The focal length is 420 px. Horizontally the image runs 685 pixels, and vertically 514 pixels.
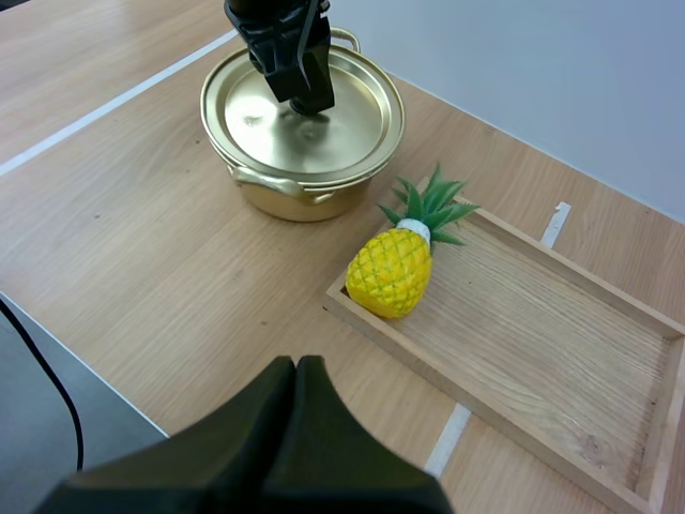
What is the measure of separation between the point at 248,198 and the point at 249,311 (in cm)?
10.3

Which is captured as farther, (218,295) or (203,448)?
(218,295)

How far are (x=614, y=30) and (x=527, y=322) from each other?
26.4 centimetres

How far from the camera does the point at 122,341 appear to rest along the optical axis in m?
0.308

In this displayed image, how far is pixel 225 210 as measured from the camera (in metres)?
0.381

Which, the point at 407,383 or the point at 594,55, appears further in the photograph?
the point at 594,55

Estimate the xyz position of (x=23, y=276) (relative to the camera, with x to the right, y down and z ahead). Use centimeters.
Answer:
(-25.5, 1.3, 32.6)

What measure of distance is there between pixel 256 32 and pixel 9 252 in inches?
10.58

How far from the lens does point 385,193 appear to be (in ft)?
1.353

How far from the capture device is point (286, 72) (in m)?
0.266

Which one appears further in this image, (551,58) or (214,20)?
(214,20)

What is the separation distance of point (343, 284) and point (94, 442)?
0.887 metres

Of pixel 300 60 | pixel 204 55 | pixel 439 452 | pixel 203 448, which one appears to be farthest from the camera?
pixel 204 55

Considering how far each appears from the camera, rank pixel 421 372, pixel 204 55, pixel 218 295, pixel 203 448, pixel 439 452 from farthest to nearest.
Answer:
pixel 204 55
pixel 218 295
pixel 421 372
pixel 439 452
pixel 203 448

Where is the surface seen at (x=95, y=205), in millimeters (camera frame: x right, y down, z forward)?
(-222, -49, 368)

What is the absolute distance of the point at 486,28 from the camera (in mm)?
416

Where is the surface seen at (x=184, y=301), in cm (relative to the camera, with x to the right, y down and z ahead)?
(-12.8, 3.3, 33.0)

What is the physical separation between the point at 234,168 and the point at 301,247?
0.101 m

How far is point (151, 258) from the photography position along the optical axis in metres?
0.346

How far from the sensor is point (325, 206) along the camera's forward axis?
35.2 centimetres

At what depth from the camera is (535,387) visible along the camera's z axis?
0.315 metres

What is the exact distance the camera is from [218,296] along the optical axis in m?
0.336

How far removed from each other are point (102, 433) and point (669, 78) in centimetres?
112.6
